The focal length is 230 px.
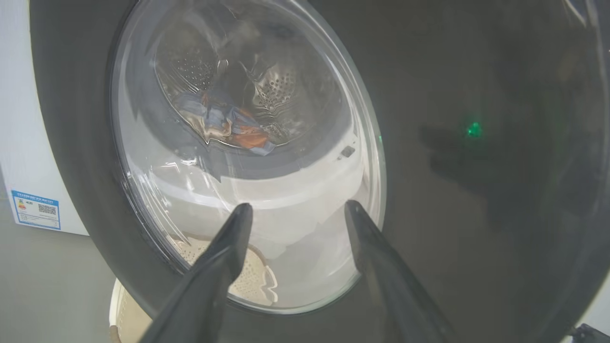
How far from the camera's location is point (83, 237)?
47.8 cm

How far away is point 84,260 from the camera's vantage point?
454 millimetres

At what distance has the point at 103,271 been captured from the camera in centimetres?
46.3

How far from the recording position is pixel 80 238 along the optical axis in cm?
47.5

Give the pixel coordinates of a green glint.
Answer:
(473, 128)

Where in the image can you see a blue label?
(36, 209)

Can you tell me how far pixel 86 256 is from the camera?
1.519 ft

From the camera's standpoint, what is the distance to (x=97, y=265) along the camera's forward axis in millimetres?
464

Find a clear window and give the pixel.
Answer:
(248, 191)

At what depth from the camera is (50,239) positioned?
44.4 centimetres
